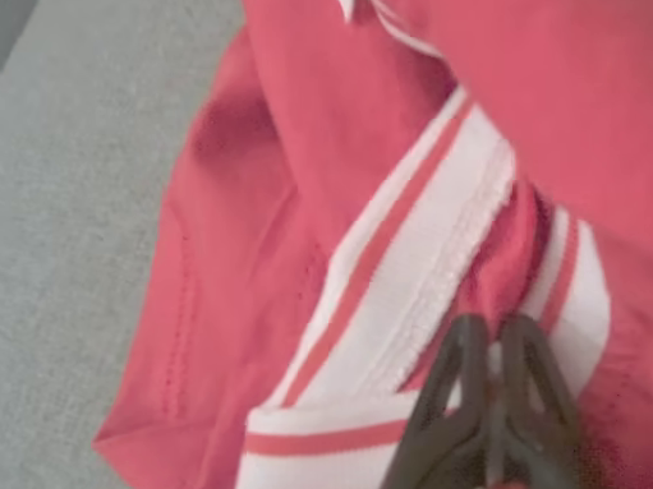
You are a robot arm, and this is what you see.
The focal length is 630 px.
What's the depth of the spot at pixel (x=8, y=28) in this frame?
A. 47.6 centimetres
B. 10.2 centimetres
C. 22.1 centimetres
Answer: A
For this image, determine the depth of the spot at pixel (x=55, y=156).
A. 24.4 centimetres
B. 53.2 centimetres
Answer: A
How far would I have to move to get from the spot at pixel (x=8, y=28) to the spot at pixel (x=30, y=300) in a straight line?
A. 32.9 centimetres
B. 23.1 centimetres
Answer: A
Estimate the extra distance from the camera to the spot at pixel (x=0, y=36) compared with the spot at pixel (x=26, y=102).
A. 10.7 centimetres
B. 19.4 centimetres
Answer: B
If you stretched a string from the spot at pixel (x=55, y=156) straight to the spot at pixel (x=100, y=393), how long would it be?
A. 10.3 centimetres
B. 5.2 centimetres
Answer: A
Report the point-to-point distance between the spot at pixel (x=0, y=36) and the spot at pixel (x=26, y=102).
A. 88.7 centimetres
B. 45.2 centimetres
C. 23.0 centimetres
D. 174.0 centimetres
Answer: C
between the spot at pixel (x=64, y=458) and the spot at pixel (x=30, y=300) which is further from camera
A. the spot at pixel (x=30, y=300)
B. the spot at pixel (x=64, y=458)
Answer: A
